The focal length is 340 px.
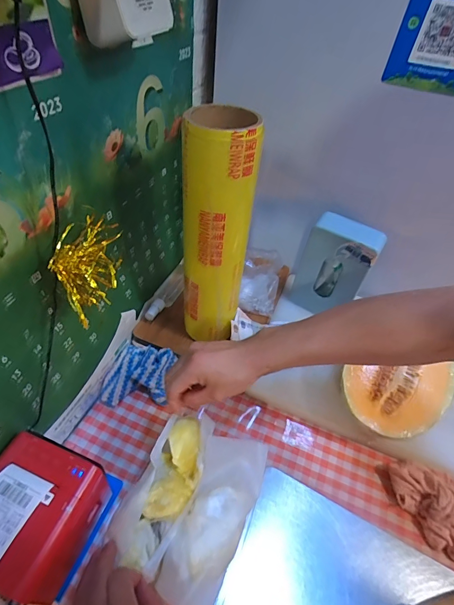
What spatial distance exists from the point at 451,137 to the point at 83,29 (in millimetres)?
544

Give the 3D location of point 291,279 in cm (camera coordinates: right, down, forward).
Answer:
(14.0, -5.1, 75.4)

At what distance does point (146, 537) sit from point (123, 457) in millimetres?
134

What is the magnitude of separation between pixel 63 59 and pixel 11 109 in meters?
0.079

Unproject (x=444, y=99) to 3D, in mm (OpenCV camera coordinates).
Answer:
(312, -292, 493)

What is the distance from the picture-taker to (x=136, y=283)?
585 mm

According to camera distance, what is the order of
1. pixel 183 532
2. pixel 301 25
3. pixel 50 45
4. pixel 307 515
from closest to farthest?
pixel 50 45 < pixel 183 532 < pixel 307 515 < pixel 301 25

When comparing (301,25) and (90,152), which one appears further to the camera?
(301,25)

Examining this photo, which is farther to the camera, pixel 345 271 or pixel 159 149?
pixel 345 271

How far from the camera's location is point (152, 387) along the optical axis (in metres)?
0.549

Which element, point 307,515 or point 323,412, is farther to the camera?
point 323,412

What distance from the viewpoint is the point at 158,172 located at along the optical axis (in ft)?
1.836

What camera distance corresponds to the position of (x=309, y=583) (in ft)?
1.399

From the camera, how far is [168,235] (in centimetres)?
65.7

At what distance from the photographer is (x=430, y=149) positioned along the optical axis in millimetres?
583

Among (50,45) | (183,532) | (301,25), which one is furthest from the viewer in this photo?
(301,25)

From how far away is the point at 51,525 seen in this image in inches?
13.56

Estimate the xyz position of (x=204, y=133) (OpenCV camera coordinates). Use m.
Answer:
(-0.024, -0.178, 0.354)

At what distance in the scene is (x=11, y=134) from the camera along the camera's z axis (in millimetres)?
295

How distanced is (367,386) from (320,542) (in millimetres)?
218

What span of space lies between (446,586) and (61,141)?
0.688 metres

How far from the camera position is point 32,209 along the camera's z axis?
0.339 m

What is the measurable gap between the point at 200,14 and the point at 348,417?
66.7 cm
